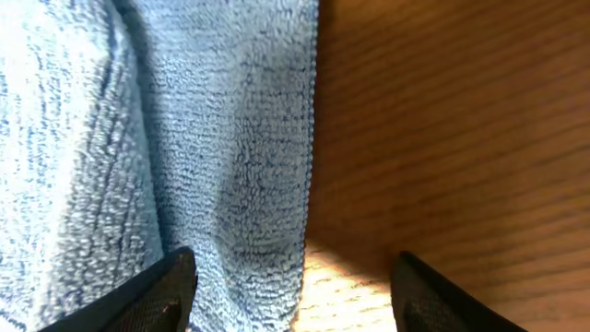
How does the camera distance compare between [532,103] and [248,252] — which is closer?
[532,103]

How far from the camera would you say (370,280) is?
3.97 inches

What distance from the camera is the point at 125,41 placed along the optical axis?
0.339ft

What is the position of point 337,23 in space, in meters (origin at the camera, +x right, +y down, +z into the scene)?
(0.014, -0.045, 0.095)

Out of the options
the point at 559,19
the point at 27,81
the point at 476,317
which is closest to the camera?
the point at 476,317

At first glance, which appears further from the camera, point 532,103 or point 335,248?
point 335,248

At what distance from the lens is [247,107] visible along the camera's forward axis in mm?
100

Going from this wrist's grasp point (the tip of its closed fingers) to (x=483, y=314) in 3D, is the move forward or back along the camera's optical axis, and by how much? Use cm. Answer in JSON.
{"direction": "back", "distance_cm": 3.7}

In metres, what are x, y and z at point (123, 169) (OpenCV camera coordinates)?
(-0.057, 0.002, 0.100)

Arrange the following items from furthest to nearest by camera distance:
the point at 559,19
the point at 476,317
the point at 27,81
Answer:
the point at 27,81
the point at 559,19
the point at 476,317

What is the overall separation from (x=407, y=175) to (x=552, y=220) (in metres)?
0.041

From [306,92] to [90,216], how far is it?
81 millimetres

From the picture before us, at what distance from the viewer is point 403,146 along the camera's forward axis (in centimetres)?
9.3

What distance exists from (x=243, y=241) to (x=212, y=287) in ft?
0.075

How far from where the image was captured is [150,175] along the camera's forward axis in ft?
0.357

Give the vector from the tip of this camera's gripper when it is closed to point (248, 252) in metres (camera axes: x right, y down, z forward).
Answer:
(-0.015, -0.004, 0.010)

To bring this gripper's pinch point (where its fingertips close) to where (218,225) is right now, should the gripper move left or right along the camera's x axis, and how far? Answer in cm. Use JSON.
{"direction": "left", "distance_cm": 2.6}

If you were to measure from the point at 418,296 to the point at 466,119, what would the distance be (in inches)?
2.04

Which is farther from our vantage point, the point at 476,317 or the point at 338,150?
the point at 338,150

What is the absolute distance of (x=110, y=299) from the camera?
0.204 ft

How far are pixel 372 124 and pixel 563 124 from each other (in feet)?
0.166

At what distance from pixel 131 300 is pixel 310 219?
59 mm

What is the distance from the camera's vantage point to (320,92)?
99 millimetres

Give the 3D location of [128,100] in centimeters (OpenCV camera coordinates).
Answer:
(-5.6, -2.2, 10.2)

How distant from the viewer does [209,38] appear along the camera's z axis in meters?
0.104

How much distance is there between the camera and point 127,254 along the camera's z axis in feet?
0.328

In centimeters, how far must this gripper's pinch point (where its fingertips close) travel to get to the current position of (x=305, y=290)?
1.7
